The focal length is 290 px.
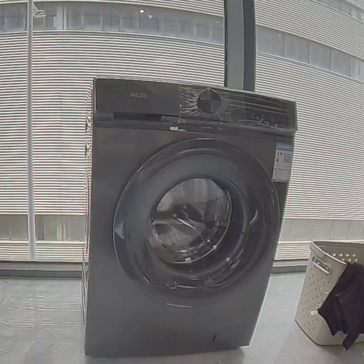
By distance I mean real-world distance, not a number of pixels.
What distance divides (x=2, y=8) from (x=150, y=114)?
3.433ft

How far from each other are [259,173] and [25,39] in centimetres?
114.8

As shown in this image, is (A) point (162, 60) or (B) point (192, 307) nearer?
(B) point (192, 307)

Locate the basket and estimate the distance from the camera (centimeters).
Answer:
(325,285), 109.6 centimeters

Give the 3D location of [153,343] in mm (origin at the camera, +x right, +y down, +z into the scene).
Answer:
(-63, 514, 858)

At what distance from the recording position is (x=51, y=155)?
127.7cm

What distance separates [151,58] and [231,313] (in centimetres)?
114.8

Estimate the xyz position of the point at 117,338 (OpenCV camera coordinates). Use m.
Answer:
(-0.175, 0.483, 0.810)

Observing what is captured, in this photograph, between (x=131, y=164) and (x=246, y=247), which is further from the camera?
(x=246, y=247)

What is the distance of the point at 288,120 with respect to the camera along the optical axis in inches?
34.62

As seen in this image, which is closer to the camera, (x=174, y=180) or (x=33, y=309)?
(x=174, y=180)

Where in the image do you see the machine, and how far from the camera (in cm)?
(183, 216), 85.9 cm

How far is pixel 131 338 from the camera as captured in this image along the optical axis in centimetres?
82.6

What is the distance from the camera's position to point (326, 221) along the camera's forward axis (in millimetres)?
1953

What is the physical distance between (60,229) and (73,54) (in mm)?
858

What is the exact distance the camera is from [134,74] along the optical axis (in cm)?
136.5

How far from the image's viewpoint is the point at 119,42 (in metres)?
1.318

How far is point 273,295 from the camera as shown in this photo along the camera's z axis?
1.476 m

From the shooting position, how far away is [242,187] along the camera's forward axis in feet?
2.847
